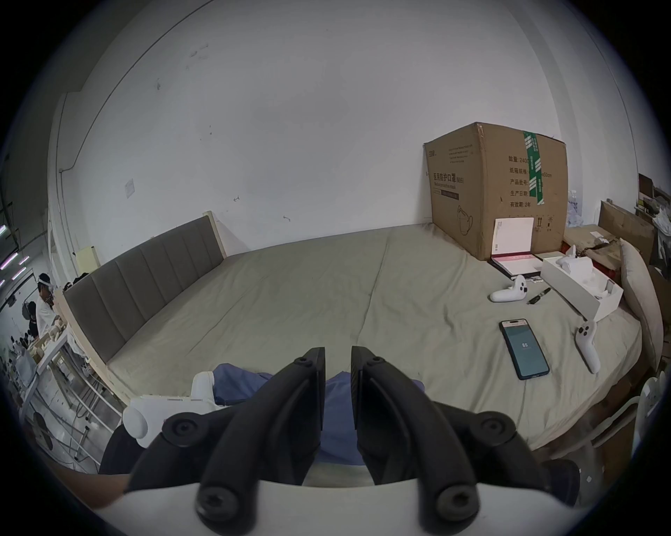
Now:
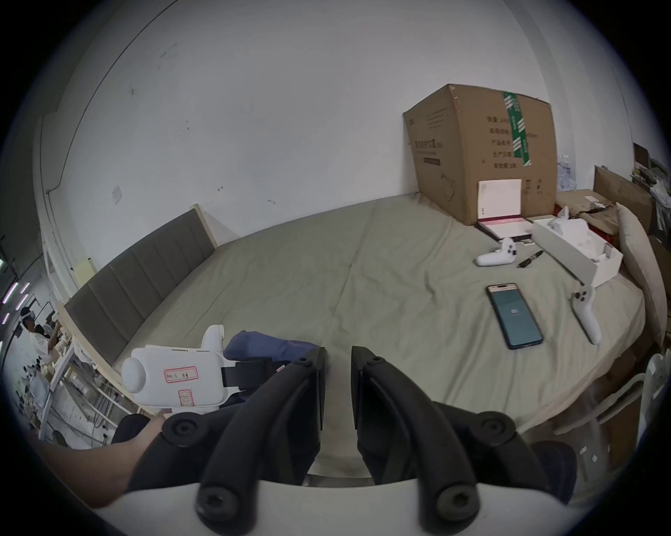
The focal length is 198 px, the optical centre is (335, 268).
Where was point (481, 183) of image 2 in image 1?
[498, 221]
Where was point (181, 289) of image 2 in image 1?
[188, 296]
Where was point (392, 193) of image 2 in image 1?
[406, 222]
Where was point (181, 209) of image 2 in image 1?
[194, 215]
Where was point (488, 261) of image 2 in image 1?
[501, 298]
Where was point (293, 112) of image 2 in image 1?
[317, 132]
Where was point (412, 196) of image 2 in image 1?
[426, 227]
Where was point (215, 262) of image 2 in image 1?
[224, 272]
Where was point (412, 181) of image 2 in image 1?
[426, 211]
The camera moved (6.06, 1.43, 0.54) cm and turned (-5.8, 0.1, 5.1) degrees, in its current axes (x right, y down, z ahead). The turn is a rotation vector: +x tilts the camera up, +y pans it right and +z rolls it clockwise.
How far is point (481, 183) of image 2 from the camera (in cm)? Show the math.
Match in image 1: (498, 221)
Lens distortion: too large to triangulate
Estimated depth ≈ 50.8 cm
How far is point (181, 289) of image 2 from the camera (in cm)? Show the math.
Match in image 1: (188, 296)
Lens distortion: too large to triangulate
Estimated depth ≈ 84.1 cm
